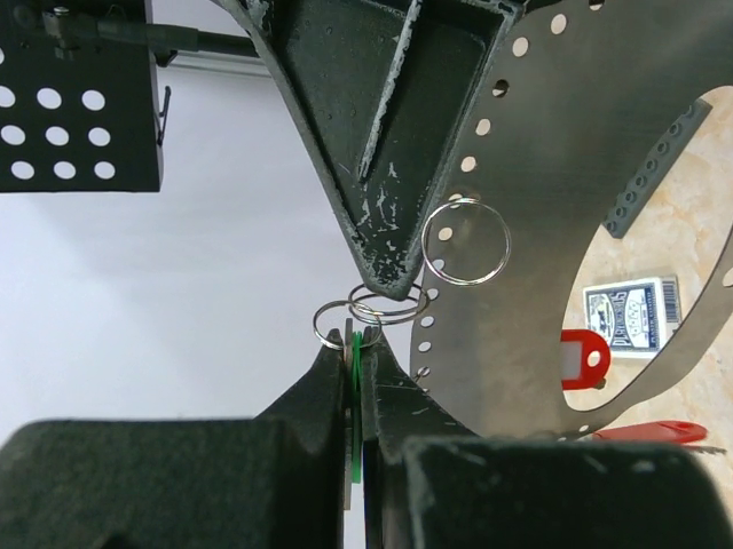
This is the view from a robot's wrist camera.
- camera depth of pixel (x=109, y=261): 73.6 centimetres.
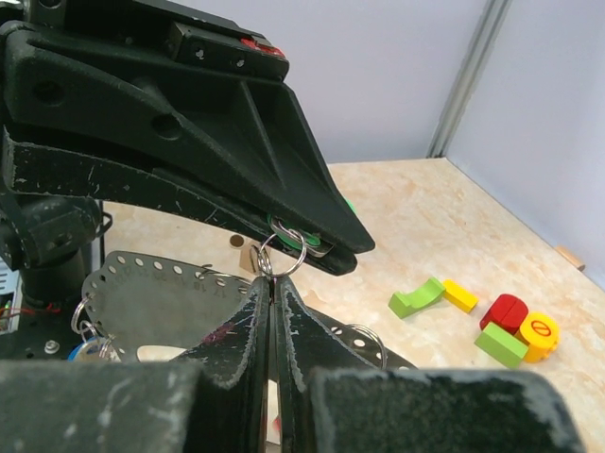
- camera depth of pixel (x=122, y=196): 13.9 centimetres.
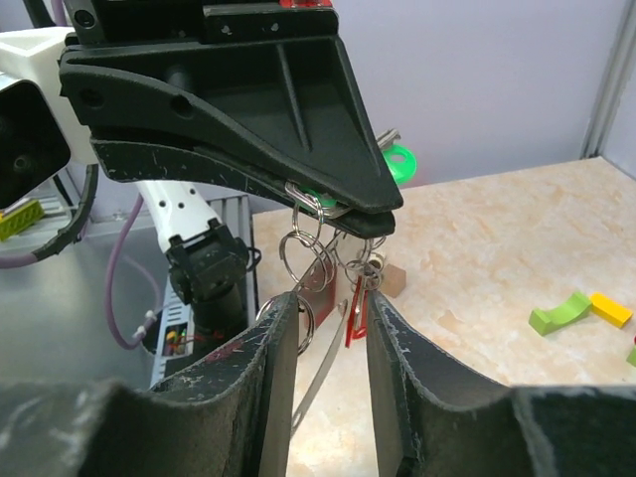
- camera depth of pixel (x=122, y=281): 67.2 centimetres.
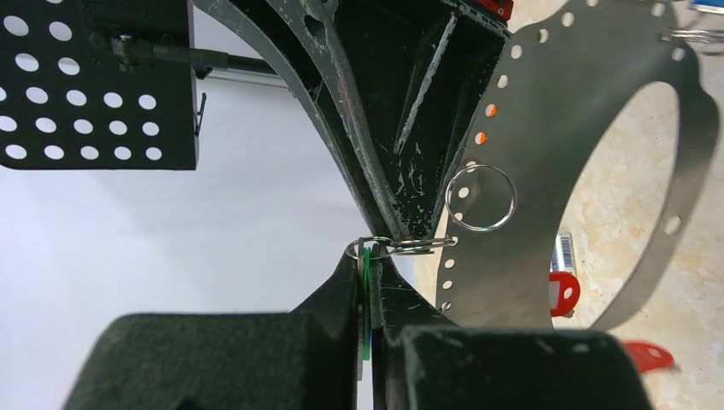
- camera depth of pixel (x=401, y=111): 12.2 centimetres.
